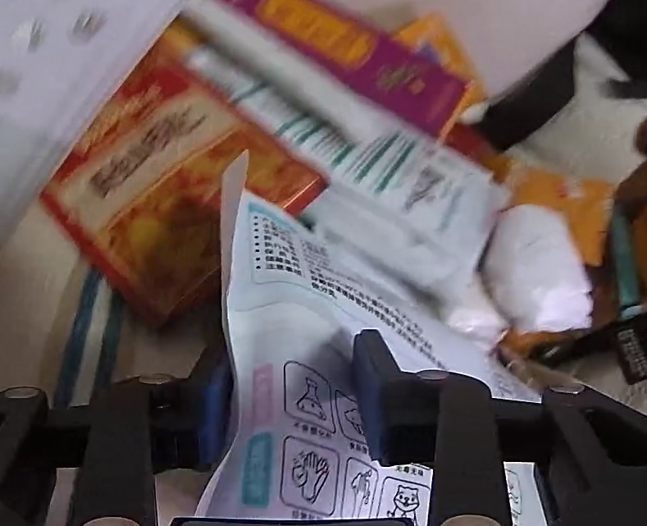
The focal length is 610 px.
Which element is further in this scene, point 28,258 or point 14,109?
point 28,258

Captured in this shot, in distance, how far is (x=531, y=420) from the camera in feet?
0.308

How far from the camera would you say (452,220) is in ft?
0.943

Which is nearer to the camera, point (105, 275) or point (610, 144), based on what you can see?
point (105, 275)

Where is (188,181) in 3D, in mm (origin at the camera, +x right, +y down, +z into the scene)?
(-56, -33, 245)

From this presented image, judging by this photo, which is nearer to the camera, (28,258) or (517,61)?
(28,258)

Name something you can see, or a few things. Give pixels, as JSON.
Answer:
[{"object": "white printed packet", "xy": [307, 306]}]

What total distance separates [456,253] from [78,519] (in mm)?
235

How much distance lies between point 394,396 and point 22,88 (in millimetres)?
109

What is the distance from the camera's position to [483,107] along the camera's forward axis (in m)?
0.535

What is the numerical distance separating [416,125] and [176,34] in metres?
0.148

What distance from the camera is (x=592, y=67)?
53.7 cm

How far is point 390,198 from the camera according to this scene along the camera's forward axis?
27.6 centimetres

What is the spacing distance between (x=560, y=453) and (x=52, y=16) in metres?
0.131

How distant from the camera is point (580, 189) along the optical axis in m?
0.370

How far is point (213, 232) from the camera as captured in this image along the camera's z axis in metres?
0.238

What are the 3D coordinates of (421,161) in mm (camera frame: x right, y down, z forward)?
(53, -54, 319)

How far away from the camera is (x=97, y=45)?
0.128 meters
